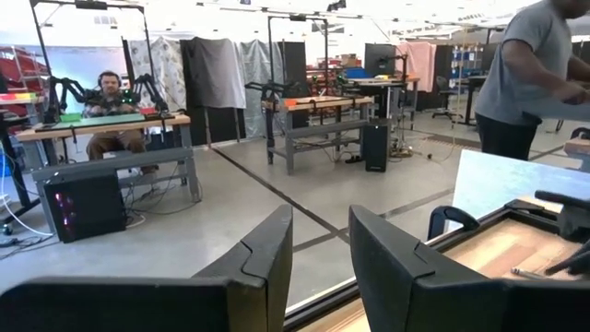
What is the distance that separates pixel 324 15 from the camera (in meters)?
4.708

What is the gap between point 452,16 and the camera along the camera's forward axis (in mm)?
4970

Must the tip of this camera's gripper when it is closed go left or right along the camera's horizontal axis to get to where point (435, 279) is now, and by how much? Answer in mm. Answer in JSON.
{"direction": "right", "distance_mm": 17}

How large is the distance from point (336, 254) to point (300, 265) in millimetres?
284

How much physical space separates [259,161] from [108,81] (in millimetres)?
2144

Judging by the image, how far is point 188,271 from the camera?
200.9cm

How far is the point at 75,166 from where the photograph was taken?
7.899 feet

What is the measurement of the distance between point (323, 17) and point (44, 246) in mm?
4488

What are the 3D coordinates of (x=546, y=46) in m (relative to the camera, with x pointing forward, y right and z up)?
(1.309, 1.105, 0.540)

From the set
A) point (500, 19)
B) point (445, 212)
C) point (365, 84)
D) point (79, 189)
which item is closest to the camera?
point (445, 212)

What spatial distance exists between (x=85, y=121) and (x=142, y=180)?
77.8 cm

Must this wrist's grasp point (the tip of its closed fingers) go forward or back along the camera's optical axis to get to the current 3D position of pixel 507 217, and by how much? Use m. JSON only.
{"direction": "forward", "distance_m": 0.585}

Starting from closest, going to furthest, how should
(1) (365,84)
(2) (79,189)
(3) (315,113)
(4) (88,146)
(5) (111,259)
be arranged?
(5) (111,259), (2) (79,189), (4) (88,146), (3) (315,113), (1) (365,84)

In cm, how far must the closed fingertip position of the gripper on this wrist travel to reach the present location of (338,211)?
269.6

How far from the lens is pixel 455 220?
2.141 feet

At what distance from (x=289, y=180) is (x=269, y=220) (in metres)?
3.533

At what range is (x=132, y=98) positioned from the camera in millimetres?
2775

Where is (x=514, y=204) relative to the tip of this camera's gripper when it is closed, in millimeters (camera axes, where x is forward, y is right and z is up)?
(613, 523, -68)

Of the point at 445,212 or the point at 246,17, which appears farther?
the point at 246,17

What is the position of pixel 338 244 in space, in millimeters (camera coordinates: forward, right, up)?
(2236, 313, -572)

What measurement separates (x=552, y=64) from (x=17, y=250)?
3675 mm

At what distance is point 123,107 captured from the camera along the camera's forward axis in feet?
8.942

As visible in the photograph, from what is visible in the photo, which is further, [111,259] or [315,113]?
[315,113]

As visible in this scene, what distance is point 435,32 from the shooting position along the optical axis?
16.820 ft

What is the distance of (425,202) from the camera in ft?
9.404

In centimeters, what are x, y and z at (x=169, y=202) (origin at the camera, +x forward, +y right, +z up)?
(313.5, -134.6, -35.7)
